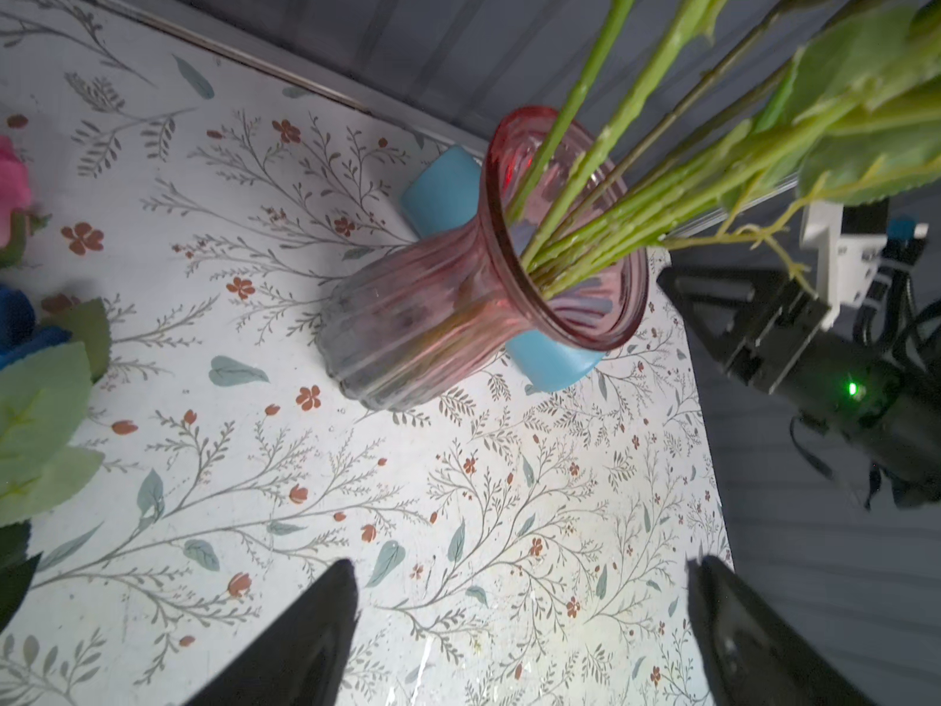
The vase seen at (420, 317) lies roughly 134 millimetres from the fingertips.
